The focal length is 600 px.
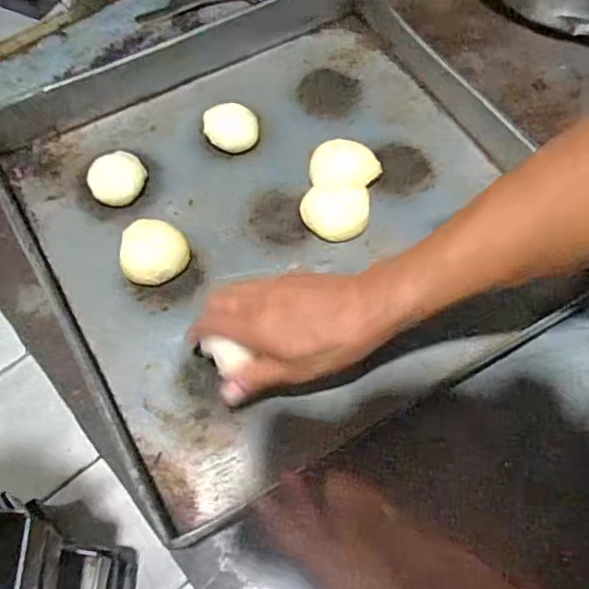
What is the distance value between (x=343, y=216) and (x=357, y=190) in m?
0.03

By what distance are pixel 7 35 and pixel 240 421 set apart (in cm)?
175.6

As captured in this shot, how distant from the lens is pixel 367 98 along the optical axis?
2.156 feet

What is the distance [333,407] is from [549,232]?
0.776ft

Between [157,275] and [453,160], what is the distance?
12.74 inches

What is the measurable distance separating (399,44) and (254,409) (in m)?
0.45

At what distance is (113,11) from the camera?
0.72m

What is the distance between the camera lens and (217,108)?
1.996 ft

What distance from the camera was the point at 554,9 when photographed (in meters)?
0.67

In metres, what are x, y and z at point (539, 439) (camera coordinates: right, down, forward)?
(0.203, 0.120, 0.496)

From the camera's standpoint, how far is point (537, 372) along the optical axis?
520 mm

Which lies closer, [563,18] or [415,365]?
[415,365]

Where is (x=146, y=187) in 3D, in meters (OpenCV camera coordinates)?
(-0.148, -0.107, 0.595)

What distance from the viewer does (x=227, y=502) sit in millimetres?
460

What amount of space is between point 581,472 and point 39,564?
0.66 meters

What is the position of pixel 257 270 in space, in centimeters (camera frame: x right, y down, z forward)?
(-3.5, -2.3, 56.5)

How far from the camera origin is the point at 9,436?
1.23 meters

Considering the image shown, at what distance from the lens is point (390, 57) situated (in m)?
0.68

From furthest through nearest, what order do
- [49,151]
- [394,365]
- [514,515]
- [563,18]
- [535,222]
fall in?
[563,18], [49,151], [394,365], [514,515], [535,222]

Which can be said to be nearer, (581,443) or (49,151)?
(581,443)

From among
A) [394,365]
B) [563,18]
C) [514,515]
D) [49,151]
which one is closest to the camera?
[514,515]

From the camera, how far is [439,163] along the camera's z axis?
24.30 inches

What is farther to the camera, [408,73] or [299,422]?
[408,73]
